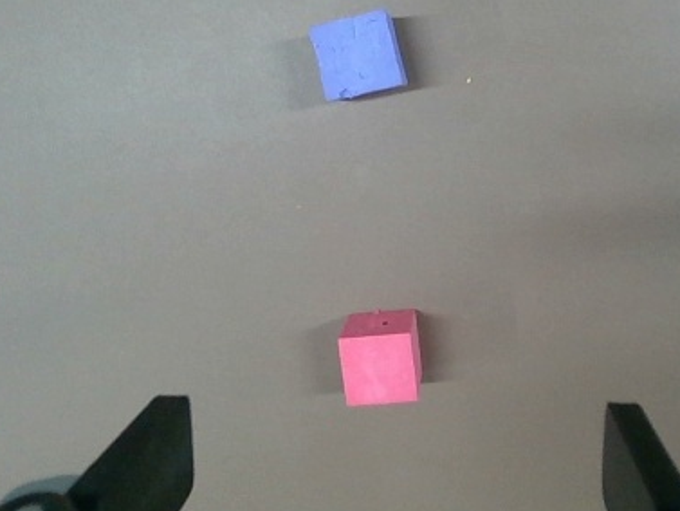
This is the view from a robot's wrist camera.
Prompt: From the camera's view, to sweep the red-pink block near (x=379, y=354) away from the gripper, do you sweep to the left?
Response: Yes.

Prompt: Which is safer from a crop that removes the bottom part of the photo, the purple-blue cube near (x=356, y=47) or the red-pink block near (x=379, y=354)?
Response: The purple-blue cube.

